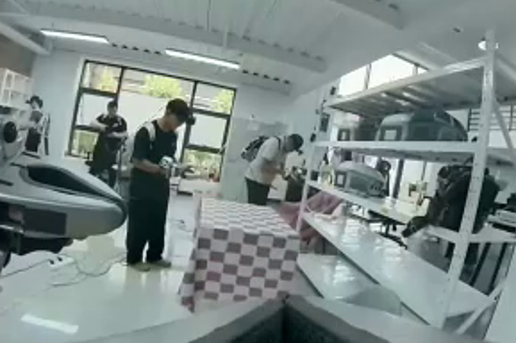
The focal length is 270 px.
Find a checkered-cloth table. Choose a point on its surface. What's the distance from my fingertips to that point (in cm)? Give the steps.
Where the fingertips would meet: pixel (275, 290), depth: about 10.7 cm
Checkered-cloth table: pixel (241, 245), depth: about 152.6 cm
Forward = object depth - fingertip depth = 152.6 - 10.7 = 141.9 cm
Right of the fingertips: about -28.5 cm
Down from the fingertips: about 43.0 cm
Straight-line distance = sqrt(forward^2 + right^2 + down^2) = sqrt(141.9^2 + (-28.5)^2 + 43.0^2) = 151.0 cm
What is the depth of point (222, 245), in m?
1.491
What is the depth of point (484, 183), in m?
1.088
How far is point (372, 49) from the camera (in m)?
3.105
